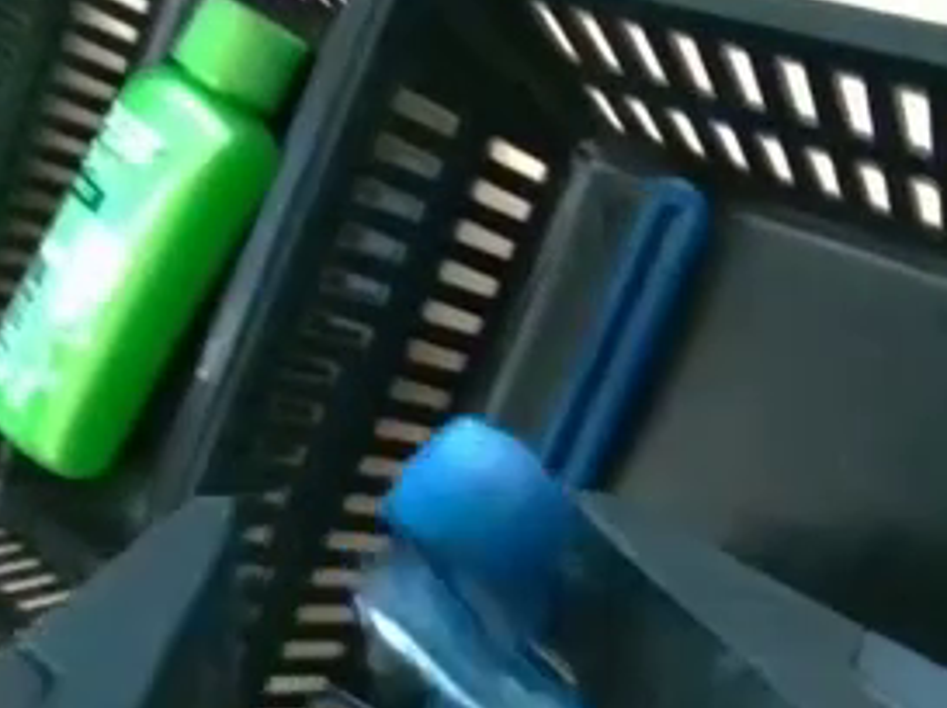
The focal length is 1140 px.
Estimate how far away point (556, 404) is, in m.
0.185
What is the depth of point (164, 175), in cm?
21.3
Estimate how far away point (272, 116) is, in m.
0.219
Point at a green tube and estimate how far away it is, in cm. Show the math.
Position in the image: (185, 157)
Opposite edges: (32, 457), (258, 15)
Size in the image = √((258 − 32)² + (457 − 15)²) = 496 px
Real size ≈ 9.6 cm
Depth = focal length × real size ÷ size in the image = 1140 × 9.6 ÷ 496 = 22.1 cm
